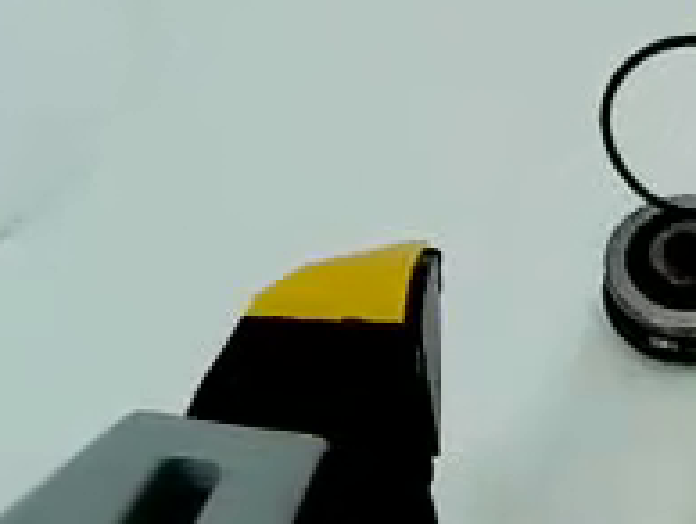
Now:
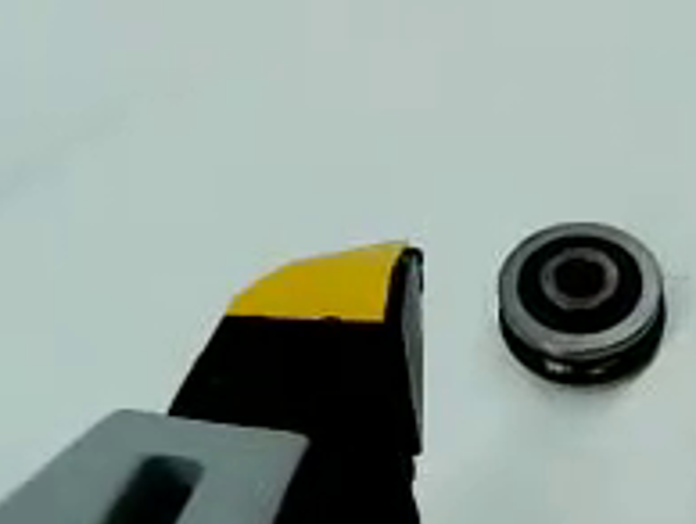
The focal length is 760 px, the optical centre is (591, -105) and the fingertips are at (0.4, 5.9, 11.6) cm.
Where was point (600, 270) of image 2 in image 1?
out of view
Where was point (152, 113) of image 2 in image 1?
[203, 102]
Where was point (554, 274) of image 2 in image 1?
[663, 248]
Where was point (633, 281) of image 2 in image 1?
out of view
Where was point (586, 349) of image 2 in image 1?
out of view
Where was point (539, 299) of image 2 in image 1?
[649, 274]
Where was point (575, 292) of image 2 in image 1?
[684, 267]
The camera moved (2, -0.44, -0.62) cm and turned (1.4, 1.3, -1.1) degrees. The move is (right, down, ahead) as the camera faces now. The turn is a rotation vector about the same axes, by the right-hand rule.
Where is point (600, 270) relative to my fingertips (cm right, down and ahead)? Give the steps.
In image 1: out of view, so can't triangulate
Depth ≈ 17.6 cm
Right of the camera ≈ 0.2 cm
Down from the camera ≈ 9.5 cm
Offset = (right, down, depth) - fingertips = (0.2, 9.5, 17.6) - (0.4, 5.9, 11.6) = (-0.2, 3.6, 6.0) cm
Is that point where the fingertips would close? no
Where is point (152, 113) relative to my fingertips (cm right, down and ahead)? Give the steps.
In image 1: (203, 102)
Lens distortion: too large to triangulate
Depth ≈ 25.0 cm
Right of the camera ≈ -17.0 cm
Down from the camera ≈ 8.4 cm
Offset = (right, down, depth) - fingertips = (-17.0, 8.4, 25.0) - (0.4, 5.9, 11.6) = (-17.4, 2.5, 13.4) cm
Is that point where the fingertips would close? no
